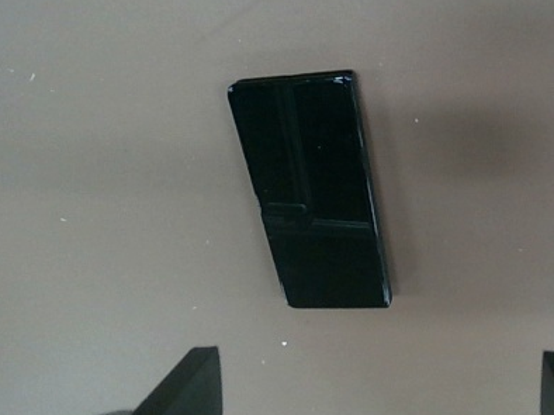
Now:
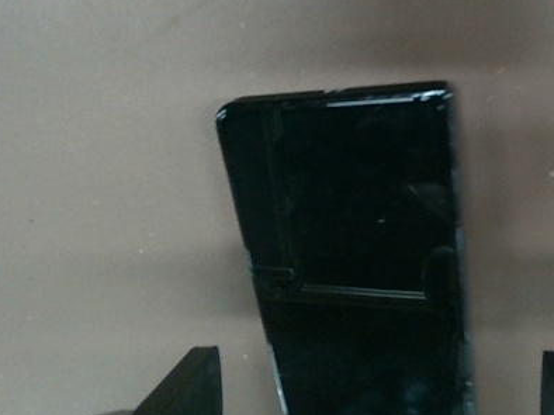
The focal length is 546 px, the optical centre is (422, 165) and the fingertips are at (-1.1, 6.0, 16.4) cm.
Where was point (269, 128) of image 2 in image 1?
[281, 98]
